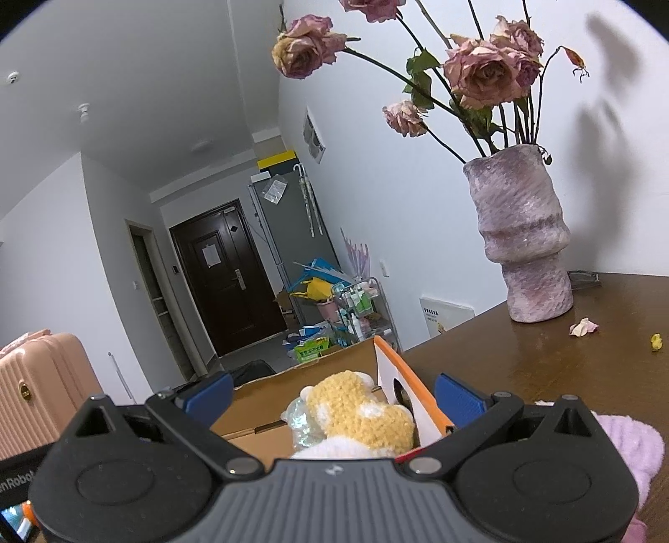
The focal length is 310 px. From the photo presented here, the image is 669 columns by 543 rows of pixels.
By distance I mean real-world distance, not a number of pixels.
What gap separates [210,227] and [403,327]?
11.928 feet

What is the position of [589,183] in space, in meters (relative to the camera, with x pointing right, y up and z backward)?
(0.453, 0.210, -0.385)

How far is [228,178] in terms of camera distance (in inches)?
167.93

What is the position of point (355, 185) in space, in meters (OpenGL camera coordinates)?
(0.113, 0.649, -1.659)

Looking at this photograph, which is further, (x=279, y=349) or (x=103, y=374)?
(x=279, y=349)

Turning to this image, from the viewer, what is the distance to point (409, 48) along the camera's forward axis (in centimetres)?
65.9

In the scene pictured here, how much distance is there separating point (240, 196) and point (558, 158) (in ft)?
14.92

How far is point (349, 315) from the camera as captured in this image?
2033 millimetres

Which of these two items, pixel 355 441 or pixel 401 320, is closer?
pixel 355 441

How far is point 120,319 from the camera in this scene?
2.17m

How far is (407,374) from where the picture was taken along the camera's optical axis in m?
0.25

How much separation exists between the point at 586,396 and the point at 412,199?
1.04 metres

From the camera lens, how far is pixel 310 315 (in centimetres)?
289.2

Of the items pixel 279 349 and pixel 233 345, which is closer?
pixel 279 349

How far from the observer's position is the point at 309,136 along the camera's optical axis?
2.05 metres

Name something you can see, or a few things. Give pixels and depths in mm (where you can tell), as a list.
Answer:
- fluffy lilac cloth [631,443]
- box [402,368]: 266 mm
- purple vase [527,238]: 339 mm

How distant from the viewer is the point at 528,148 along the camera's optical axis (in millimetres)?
309

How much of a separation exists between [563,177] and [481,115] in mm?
297
